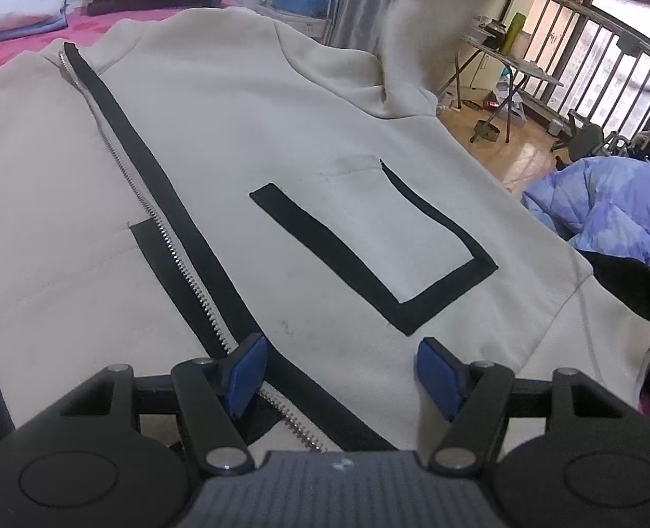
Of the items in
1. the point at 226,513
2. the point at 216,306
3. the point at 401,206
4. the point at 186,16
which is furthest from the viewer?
the point at 186,16

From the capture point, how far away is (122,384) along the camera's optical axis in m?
0.084

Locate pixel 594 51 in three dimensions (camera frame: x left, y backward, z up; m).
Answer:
(-1.920, -1.939, 1.519)

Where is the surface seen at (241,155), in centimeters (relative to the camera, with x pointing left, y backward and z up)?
(5.3, -23.3, 6.8)

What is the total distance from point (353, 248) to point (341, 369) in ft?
0.229

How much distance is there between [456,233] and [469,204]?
4.0 cm

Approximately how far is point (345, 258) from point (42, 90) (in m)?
0.288

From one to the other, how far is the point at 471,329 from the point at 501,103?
96.91 inches

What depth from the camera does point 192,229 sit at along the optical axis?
0.185m

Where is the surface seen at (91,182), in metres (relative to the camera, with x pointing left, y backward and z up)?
(0.134, -0.188, 0.045)

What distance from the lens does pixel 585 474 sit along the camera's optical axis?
4.7cm

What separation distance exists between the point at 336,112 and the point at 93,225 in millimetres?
202

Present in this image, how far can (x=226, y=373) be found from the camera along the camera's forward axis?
0.336 ft

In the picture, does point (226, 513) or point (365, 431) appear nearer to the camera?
point (226, 513)

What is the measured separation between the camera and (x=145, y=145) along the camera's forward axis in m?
0.219

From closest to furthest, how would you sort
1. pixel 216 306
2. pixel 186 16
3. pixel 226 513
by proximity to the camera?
pixel 226 513, pixel 216 306, pixel 186 16

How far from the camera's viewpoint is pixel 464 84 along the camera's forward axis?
1.955 meters

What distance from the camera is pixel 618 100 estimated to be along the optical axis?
6.429 feet

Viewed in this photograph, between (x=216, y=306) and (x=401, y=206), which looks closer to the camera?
(x=216, y=306)

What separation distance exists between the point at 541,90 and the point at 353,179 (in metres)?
2.812

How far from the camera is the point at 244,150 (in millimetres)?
237

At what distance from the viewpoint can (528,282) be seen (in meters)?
0.215

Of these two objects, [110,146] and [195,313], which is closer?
[195,313]
